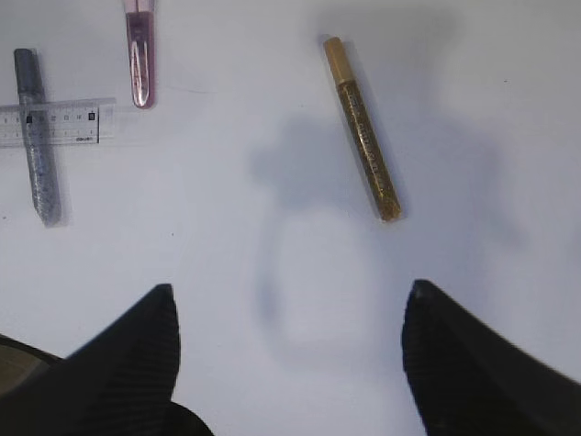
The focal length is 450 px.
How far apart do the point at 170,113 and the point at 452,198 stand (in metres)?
0.205

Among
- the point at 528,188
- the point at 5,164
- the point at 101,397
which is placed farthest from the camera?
the point at 5,164

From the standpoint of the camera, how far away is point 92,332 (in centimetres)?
32.4

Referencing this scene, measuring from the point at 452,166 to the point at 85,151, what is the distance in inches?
10.20

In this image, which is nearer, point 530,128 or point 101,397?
point 101,397

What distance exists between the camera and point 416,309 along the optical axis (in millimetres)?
110

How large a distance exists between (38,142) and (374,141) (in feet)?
0.770

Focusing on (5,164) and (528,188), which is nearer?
(528,188)

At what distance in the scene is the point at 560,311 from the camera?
0.294 m

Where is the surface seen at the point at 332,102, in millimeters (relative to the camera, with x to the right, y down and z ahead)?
(29, -81, 311)

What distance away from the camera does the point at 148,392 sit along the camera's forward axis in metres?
0.098

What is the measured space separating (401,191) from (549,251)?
0.333 feet

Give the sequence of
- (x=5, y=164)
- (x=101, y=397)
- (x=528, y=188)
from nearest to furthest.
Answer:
(x=101, y=397) → (x=528, y=188) → (x=5, y=164)

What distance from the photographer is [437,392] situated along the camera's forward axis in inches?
3.93

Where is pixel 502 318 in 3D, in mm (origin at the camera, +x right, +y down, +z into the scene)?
(138, 65, 297)

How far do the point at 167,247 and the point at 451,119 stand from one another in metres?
0.215

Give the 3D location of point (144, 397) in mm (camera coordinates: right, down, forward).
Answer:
(-30, 37, 96)

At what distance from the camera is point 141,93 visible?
1.053ft

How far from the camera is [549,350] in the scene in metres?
0.294

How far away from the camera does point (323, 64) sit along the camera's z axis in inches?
12.27

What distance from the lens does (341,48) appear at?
0.989 ft

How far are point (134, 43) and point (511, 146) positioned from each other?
27.1 centimetres
